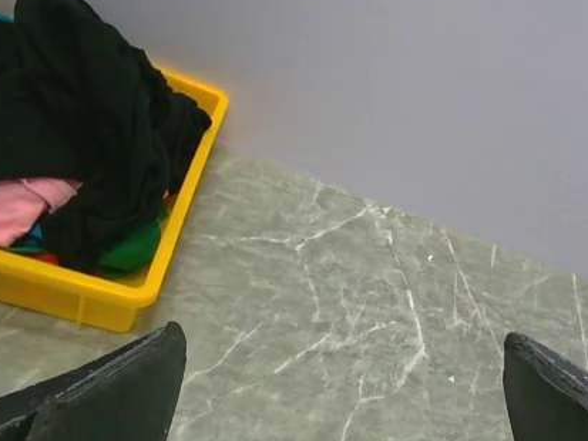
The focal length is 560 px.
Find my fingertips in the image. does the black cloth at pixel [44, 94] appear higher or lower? Higher
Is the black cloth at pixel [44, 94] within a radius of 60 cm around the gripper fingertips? Yep
